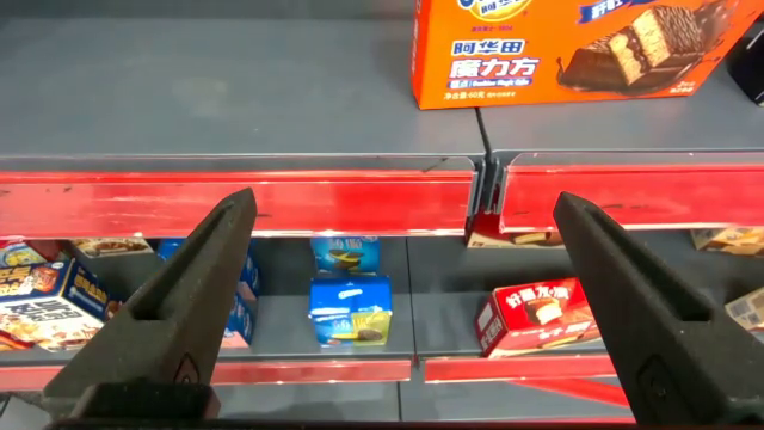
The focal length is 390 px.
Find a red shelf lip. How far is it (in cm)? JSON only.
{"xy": [22, 378], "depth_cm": 54.5}
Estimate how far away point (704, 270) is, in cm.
65.7
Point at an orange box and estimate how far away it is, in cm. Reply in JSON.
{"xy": [505, 51], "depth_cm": 21.3}
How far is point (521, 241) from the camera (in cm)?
65.0
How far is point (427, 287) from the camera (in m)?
0.627
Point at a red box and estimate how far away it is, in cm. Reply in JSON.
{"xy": [534, 317], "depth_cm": 48.7}
